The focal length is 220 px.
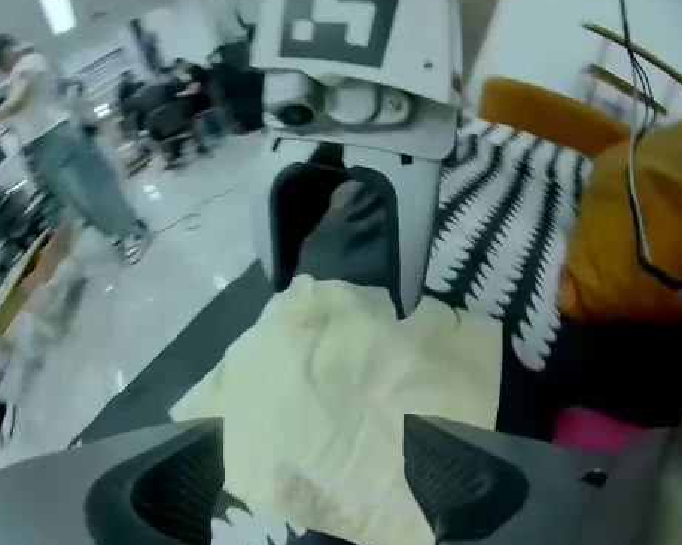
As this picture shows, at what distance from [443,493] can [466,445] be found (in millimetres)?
19

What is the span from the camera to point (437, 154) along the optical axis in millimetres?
106

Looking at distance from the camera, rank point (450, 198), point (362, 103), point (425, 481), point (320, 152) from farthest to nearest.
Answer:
point (450, 198) > point (320, 152) > point (362, 103) > point (425, 481)

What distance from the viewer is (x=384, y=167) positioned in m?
0.117

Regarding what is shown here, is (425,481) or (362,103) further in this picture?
(362,103)

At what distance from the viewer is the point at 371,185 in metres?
0.132

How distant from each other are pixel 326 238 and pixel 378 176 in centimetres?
23.4

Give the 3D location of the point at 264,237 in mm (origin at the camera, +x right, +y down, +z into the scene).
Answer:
(-49, -24, 143)

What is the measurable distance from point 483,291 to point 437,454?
0.236m

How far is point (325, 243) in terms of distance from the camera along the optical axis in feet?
1.138

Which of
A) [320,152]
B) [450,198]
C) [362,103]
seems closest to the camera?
[362,103]

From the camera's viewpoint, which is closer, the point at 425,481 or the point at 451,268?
the point at 425,481

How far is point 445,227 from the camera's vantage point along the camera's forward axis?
0.318m

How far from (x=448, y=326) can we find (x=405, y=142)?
17.9cm

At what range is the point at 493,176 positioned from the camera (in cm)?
41.2

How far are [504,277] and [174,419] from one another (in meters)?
0.420

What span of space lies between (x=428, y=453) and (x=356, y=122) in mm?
146

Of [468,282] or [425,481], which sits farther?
[468,282]

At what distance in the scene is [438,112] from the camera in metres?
0.099

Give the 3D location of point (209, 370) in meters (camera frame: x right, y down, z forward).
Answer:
(-0.153, 0.111, 0.220)

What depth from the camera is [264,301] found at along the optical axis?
289 millimetres

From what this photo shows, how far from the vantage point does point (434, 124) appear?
0.334ft

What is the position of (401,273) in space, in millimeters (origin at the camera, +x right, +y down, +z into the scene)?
(35, 0, 131)
